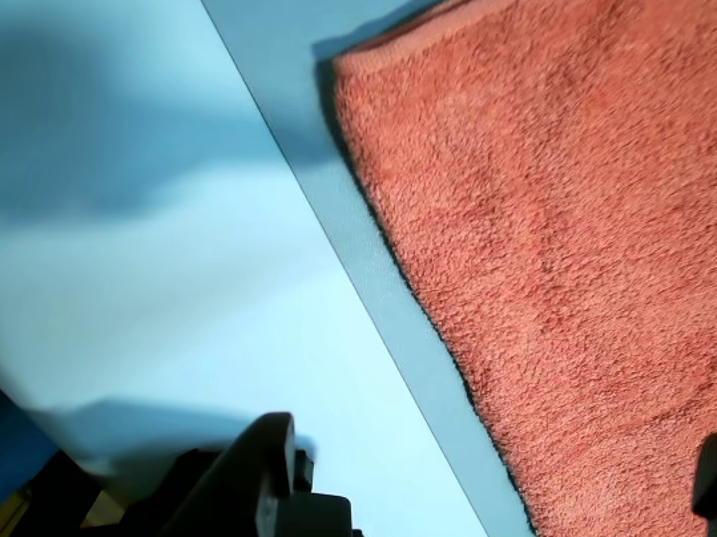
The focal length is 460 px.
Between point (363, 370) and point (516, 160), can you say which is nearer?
point (516, 160)

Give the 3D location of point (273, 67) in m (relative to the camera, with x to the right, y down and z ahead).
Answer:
(-0.026, -0.062, 0.148)

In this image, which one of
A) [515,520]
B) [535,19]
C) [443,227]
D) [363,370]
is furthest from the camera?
[515,520]

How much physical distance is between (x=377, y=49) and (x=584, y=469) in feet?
0.628

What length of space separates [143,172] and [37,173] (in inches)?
1.36

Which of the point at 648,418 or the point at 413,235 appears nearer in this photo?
the point at 413,235

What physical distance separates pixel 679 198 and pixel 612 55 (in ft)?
0.181

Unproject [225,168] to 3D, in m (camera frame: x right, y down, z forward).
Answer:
(-0.045, -0.033, 0.157)

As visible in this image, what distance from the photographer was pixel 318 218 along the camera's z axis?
164 millimetres

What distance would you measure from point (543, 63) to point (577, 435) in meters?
0.147

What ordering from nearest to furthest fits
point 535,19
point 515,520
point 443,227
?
point 535,19 < point 443,227 < point 515,520

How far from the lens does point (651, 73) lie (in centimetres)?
15.1

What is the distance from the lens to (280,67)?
0.148m

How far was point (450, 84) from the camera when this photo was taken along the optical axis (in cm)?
14.5

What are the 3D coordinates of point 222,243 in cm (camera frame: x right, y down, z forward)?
(-4.9, -0.9, 16.5)

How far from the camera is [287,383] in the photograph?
0.186 m

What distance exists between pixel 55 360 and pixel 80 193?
7.0cm

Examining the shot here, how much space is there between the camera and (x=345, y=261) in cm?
16.9

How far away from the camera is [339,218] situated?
16.4 centimetres

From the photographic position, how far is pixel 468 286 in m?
0.167

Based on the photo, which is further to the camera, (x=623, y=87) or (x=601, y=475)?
(x=601, y=475)

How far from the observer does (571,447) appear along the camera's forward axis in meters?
0.197
